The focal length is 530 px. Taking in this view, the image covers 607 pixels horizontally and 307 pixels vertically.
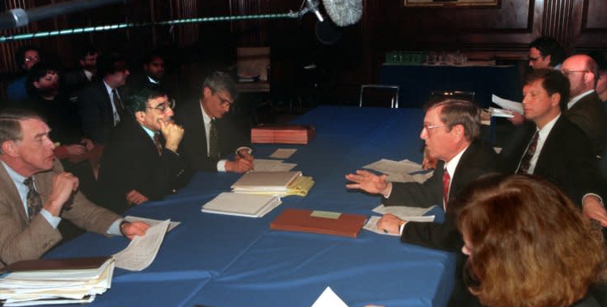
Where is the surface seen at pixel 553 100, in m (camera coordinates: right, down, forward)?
(1.51, -0.32, 3.25)

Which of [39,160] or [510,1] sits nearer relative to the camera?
[39,160]

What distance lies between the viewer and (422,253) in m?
2.20

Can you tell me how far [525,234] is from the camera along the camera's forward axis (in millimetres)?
1330

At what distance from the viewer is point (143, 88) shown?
128 inches

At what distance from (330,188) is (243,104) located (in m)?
4.84

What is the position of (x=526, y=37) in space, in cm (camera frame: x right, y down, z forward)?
(346, -180, 833)

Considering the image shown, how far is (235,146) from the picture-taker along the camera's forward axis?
13.9 ft

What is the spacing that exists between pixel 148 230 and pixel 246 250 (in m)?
0.48

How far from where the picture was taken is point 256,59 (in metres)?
8.38

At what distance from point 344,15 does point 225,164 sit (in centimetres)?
140

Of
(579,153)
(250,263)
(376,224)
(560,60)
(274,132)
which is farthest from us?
(560,60)

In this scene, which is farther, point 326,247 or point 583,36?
point 583,36

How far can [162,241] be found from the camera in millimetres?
2314

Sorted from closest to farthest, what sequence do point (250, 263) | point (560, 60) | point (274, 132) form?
point (250, 263), point (274, 132), point (560, 60)

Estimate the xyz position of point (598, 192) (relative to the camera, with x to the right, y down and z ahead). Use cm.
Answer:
(157, 20, 286)

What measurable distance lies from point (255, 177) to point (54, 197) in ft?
3.71

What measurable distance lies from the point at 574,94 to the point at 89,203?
3356 millimetres

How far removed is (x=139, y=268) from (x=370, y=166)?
184 centimetres

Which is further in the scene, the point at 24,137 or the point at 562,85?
the point at 562,85

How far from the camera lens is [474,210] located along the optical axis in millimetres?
1425

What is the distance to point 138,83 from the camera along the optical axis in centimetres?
568

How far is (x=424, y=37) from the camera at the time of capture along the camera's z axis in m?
8.79
